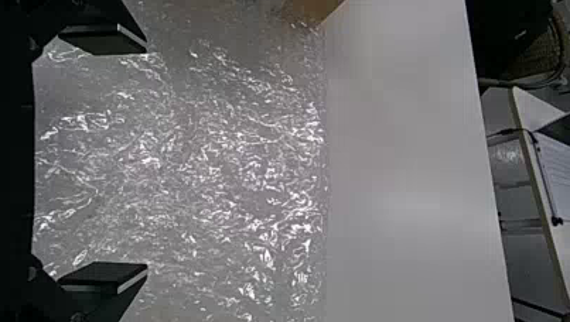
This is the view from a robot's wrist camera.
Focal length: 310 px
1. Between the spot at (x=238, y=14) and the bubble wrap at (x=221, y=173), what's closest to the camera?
bubble wrap at (x=221, y=173)
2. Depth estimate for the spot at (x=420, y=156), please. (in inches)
13.9
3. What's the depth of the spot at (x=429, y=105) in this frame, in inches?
15.3
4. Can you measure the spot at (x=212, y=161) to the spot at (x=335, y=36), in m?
0.201
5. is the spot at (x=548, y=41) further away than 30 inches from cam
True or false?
true
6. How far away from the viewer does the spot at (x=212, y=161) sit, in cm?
21.6
